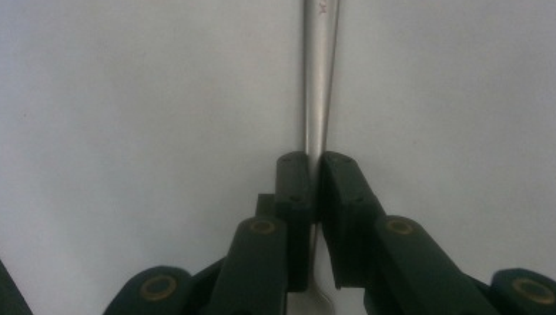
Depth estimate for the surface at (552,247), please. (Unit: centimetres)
10.8 cm.

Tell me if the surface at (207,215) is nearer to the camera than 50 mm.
No.

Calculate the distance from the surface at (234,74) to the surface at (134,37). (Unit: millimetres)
38 mm.

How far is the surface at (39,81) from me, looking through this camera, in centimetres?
11.4 cm.

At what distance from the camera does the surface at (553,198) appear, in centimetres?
10.7 cm.

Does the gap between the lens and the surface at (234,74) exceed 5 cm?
Yes.

